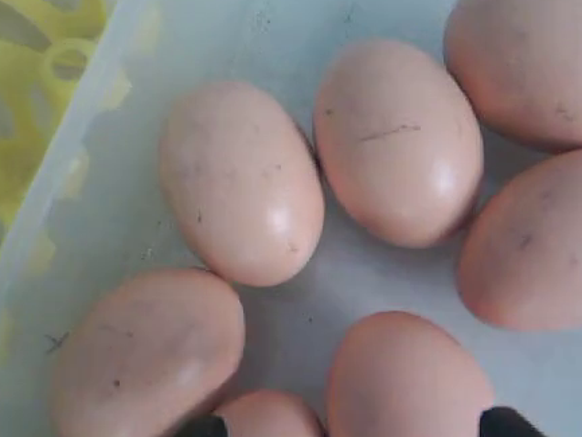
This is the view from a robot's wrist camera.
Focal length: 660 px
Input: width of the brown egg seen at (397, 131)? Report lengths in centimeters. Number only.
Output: 4.4
